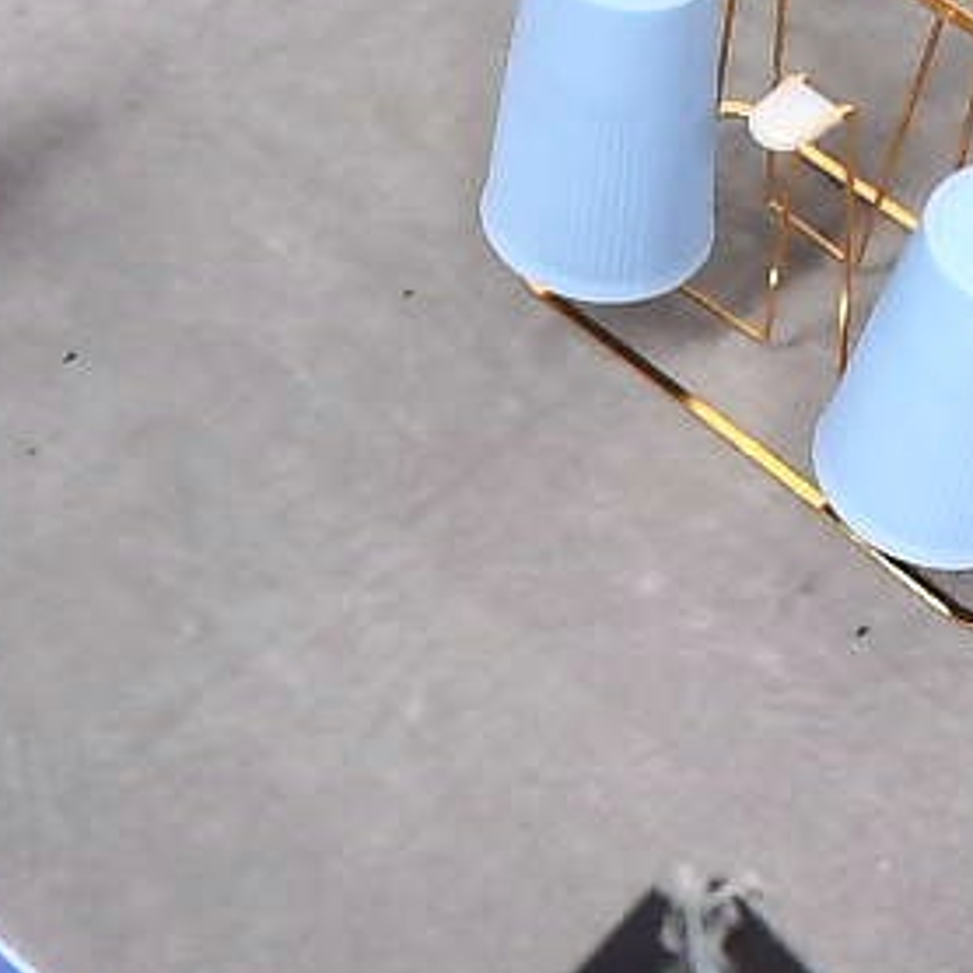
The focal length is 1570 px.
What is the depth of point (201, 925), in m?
0.472
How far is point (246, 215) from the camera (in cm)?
59.8
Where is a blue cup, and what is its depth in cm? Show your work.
Pixel: (603, 145)
Opposite edges: (502, 92), (712, 100)
Size in pixels = sqrt((712 - 502)^2 + (100 - 92)^2) = 210 px
True size ≈ 6.4 cm
Distance from the camera = focal length * true size / size in pixels = 1570 * 6.4 / 210 = 47.8 cm
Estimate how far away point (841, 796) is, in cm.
50.5
